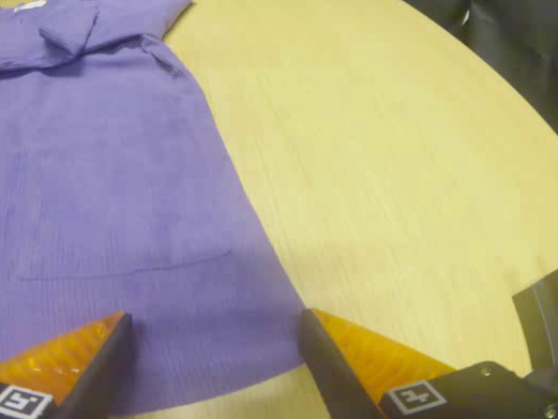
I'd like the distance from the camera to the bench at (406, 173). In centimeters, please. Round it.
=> 23
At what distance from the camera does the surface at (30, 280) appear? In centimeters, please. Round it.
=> 14
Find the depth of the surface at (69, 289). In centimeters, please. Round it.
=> 15
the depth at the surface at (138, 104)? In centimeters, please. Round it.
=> 23
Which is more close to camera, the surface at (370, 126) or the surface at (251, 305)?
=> surface at (251, 305)
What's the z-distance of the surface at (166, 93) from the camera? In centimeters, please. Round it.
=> 23
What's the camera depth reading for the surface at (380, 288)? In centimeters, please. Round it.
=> 18
